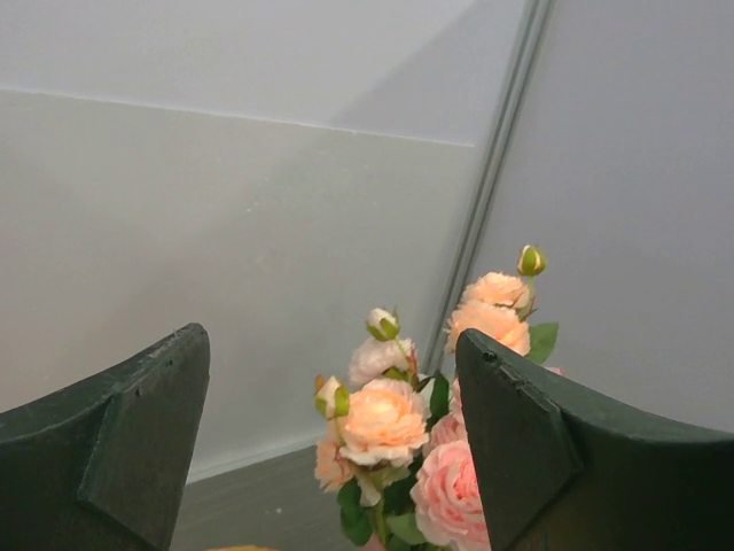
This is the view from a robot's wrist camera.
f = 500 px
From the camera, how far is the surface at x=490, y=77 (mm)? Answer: 853
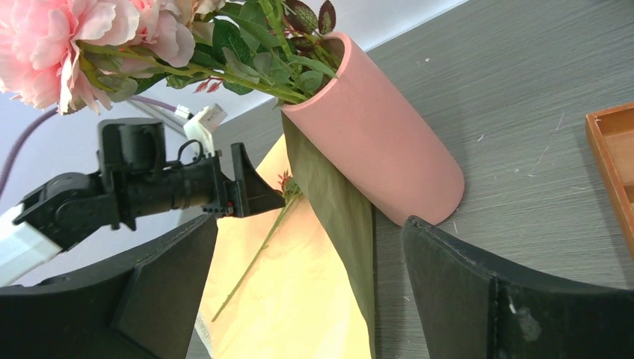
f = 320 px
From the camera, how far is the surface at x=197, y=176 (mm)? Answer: 426
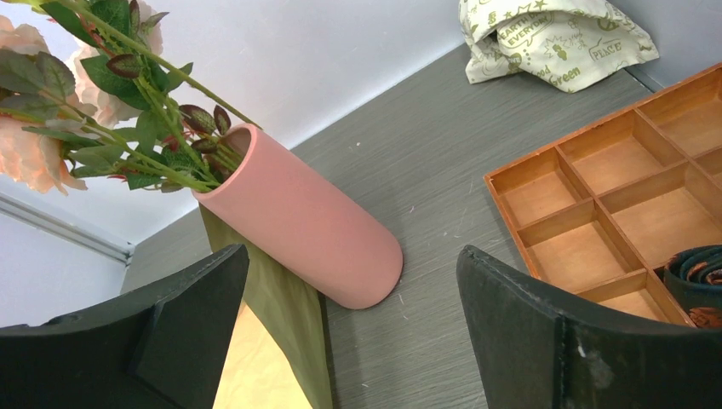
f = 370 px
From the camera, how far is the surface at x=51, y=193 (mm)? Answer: 866
